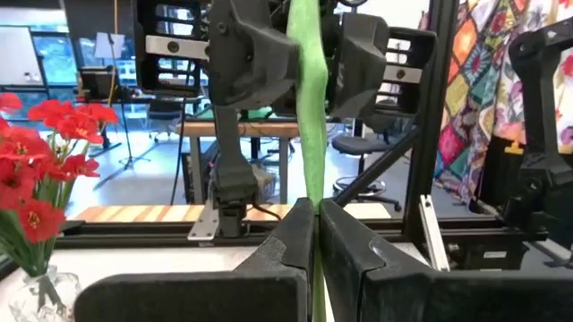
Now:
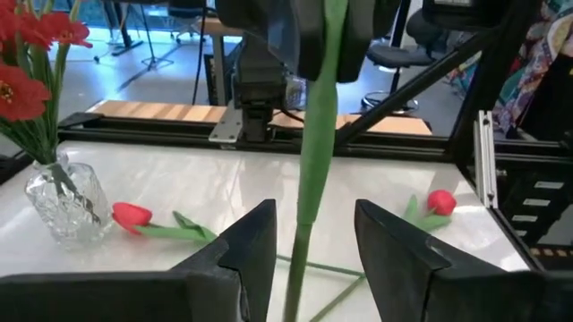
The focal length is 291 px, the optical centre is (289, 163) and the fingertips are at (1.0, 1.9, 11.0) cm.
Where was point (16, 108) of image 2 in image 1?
[38, 232]
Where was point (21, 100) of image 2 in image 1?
[44, 225]
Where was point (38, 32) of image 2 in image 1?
[61, 171]
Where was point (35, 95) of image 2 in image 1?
[55, 220]
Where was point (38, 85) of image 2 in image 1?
[59, 212]
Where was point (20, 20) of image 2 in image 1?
[50, 164]
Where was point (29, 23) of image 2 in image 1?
[56, 166]
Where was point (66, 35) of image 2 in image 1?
[81, 169]
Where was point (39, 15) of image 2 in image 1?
[65, 159]
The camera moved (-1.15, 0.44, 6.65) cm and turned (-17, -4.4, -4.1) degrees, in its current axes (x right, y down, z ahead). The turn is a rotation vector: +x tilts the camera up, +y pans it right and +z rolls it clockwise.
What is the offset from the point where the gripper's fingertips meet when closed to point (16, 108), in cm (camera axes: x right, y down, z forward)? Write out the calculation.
In image 1: (38, 232)
Lens distortion: small
Without the rotation = (38, 232) rotated by (17, 4.4, 4.1) degrees = (77, 127)
Shift in x = 77 - 16 = 61 px
Pixels from centre = 77 - 289 = -212 px
Depth = (focal length * move right - pixels from centre * move ahead) / shift = (291 * (-1.15) - (-212) * 6.65) / 61 = (-334.65 - (-1409.8)) / 61 = 1075.15 / 61 = 17.6 cm
Right of the camera ≈ -16.7 cm
Down from the camera ≈ -3.4 cm
From the fingertips = (right, down, depth) - fingertips = (-16.7, -3.4, 17.6) - (1.0, 1.9, 11.0) = (-17.7, -5.3, 6.6) cm
Would the fingertips close on that exact spot? no
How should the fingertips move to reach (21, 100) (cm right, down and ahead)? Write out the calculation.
In image 1: (44, 225)
Lens distortion: small
Without the rotation = (44, 225) rotated by (17, 4.4, 4.1) degrees = (81, 121)
Shift in x = 81 - 21 = 60 px
Pixels from centre = 81 - 289 = -208 px
Depth = (focal length * move right - pixels from centre * move ahead) / shift = (291 * (-1.15) - (-208) * 6.65) / 60 = (-334.65 - (-1383.2)) / 60 = 1048.55 / 60 = 17.5 cm
Right of the camera ≈ -16.3 cm
Down from the camera ≈ -3.8 cm
From the fingertips = (right, down, depth) - fingertips = (-16.3, -3.8, 17.5) - (1.0, 1.9, 11.0) = (-17.3, -5.7, 6.5) cm
Would the fingertips close on that exact spot? no
